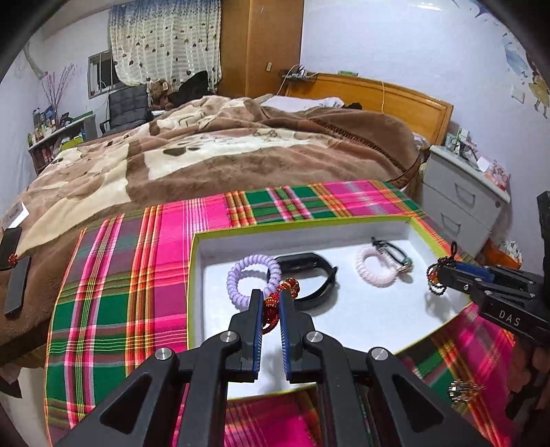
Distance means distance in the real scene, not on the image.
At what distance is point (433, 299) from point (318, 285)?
0.14 m

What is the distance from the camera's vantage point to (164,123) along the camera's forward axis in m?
0.88

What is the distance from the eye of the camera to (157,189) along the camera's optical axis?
0.43 m

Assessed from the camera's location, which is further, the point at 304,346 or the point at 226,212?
the point at 226,212

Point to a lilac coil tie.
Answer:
(253, 275)

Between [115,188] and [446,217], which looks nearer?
[115,188]

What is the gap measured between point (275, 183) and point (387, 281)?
361 mm

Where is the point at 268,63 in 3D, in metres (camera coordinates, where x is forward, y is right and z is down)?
(1.393, -0.033, -1.578)

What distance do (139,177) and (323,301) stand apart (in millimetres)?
560

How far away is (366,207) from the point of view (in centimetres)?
31.6

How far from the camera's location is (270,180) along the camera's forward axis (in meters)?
0.50

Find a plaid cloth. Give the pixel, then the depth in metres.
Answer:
(138,275), 0.191 metres

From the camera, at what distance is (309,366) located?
67 mm

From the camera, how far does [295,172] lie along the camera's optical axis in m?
0.55

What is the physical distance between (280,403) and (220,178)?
47.2 centimetres

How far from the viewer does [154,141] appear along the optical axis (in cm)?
68.7

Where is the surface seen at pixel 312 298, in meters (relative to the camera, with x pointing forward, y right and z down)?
(0.169, 0.033, 0.049)

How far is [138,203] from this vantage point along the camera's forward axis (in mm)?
398

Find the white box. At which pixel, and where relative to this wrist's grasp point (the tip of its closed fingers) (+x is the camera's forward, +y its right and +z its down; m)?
(364, 225), offset (0.110, 0.113, -0.053)

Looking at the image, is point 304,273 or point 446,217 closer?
point 304,273

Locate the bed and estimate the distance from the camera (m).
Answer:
(241, 151), 0.606 m

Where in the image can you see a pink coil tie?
(376, 272)

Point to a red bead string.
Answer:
[275, 303]
